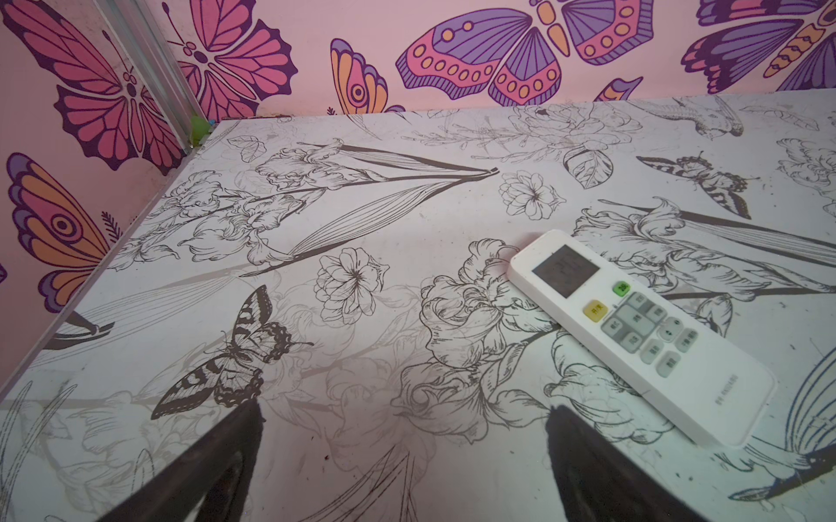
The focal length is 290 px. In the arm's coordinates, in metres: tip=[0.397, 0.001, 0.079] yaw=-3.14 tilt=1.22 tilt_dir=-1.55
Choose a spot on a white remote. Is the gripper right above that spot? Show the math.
White remote: pixel (706, 385)
Spot straight below the gripper: (405, 468)
Error right in the picture ≈ 0.154 m
Error up in the picture ≈ 0.028 m
Picture right, in the arm's axes = (cos(yaw), sin(yaw)) = (cos(-3.14), sin(-3.14)) = (-1.000, -0.002)
Picture up, in the arm's axes = (-sin(yaw), cos(yaw)) = (0.002, -1.000)
Move = error right * picture right + error up * picture up = 0.154 * (-1.000, -0.002) + 0.028 * (0.002, -1.000) = (-0.154, -0.028) m
Goal = tip + move = (0.397, 0.001) + (-0.154, -0.028) = (0.243, -0.027) m
Distance to move = sqrt((-0.154)^2 + (-0.028)^2) = 0.157 m
Lined up (within 0.02 m)? 0.157 >= 0.02, so no
